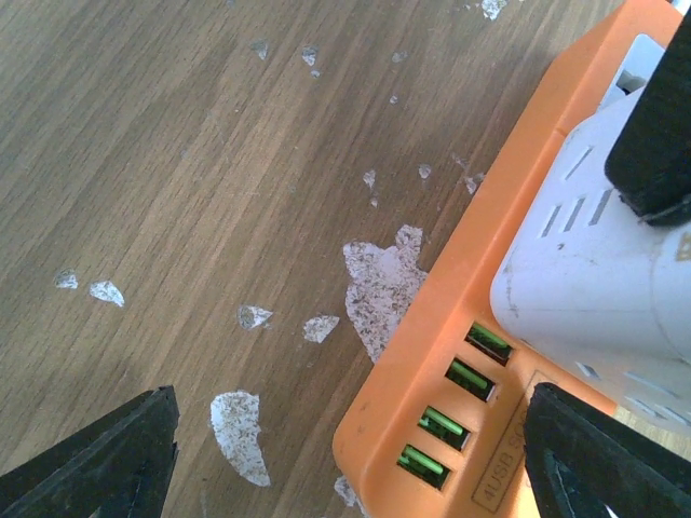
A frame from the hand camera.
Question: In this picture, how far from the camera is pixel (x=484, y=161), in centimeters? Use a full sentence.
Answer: Measured from the camera, pixel (x=484, y=161) is 13.8 centimeters away.

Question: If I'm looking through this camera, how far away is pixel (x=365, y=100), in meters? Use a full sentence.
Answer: Relative to the camera, pixel (x=365, y=100) sits at a depth of 0.133 meters.

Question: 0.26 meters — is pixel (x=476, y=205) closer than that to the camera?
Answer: Yes

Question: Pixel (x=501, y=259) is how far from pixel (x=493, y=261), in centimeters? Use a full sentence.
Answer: Taking depth into account, pixel (x=493, y=261) and pixel (x=501, y=259) are 0.2 centimeters apart.

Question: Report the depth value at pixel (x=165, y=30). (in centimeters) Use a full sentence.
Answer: Pixel (x=165, y=30) is at a depth of 12.4 centimeters.

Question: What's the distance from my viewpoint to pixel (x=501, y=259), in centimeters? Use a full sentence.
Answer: Looking through the camera, pixel (x=501, y=259) is about 9.9 centimeters away.

